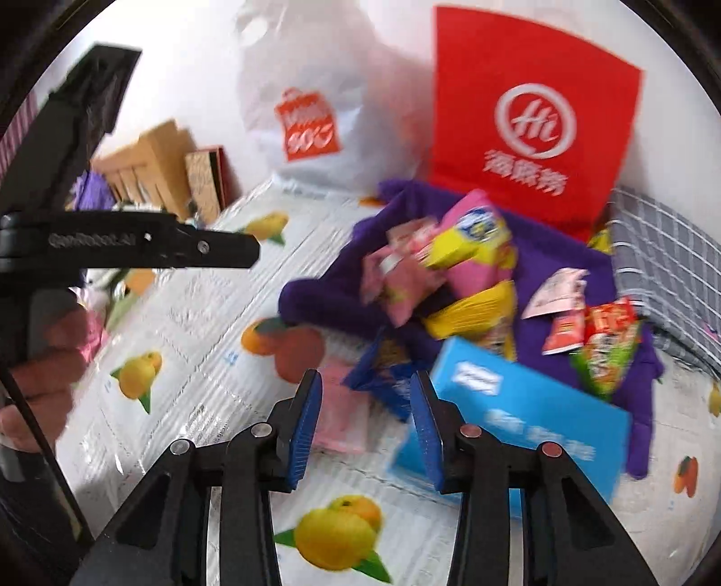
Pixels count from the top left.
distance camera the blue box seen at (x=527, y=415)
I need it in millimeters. 131
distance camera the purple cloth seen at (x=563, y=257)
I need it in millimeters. 270
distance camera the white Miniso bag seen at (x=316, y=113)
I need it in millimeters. 274
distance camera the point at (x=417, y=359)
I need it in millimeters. 194
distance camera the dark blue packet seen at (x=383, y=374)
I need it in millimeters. 183
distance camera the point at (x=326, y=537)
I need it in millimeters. 140
